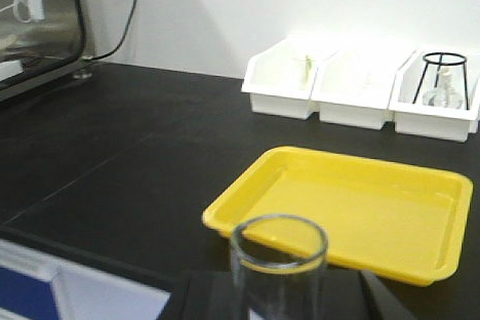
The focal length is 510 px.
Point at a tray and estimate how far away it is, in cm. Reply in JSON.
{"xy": [392, 218], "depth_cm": 73.4}
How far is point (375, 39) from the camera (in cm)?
116.7
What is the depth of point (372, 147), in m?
0.955
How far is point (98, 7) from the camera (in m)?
1.471
